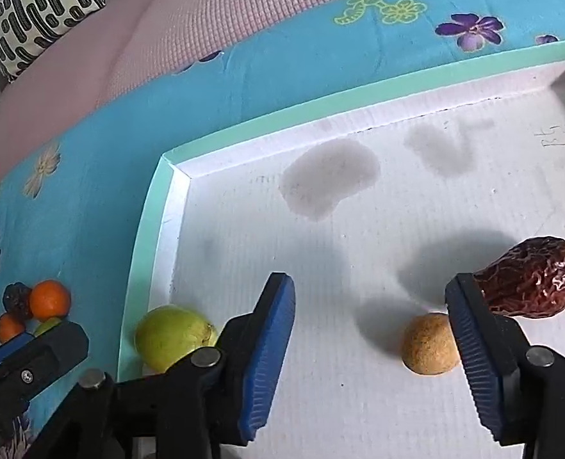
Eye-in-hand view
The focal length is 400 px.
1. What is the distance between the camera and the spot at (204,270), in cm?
24
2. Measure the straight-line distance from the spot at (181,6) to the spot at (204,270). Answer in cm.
41
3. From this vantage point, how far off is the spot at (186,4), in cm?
46
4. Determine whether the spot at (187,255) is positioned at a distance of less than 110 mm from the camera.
No.
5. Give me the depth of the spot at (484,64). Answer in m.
0.17
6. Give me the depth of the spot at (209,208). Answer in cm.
26
